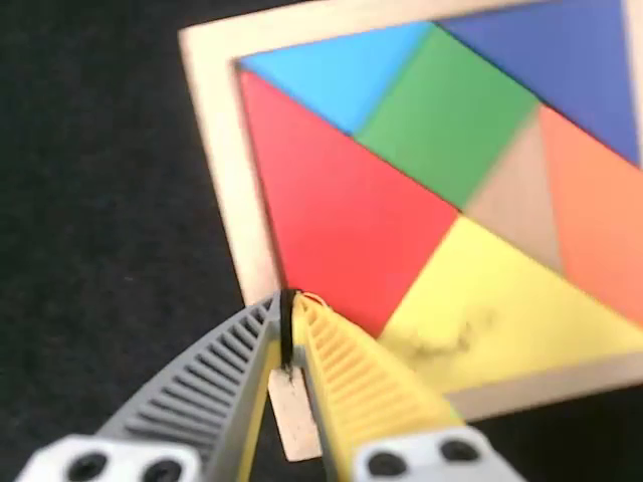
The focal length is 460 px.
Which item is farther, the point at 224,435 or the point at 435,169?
the point at 435,169

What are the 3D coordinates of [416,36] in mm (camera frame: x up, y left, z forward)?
(51, -27, 118)

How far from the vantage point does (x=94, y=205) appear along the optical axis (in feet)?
0.409

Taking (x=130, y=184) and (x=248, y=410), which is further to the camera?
(x=130, y=184)

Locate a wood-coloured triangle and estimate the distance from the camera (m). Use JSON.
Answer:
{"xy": [517, 196], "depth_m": 0.124}

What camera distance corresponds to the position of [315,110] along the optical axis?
119mm

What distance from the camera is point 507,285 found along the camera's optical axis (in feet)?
0.414

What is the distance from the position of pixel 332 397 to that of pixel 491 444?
0.073 metres

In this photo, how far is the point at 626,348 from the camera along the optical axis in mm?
129

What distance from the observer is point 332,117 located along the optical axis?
120mm

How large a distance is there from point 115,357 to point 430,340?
0.089 meters

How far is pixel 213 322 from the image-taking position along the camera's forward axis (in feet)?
0.425

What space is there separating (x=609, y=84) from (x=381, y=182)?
66mm

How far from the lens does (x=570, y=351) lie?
129 mm

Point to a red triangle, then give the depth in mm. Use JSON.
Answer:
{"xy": [337, 215], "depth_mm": 122}

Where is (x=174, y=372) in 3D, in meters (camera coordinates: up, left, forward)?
(-0.029, 0.029, 0.096)

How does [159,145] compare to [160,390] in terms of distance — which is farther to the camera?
[159,145]

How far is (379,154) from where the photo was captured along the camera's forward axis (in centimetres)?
12.1
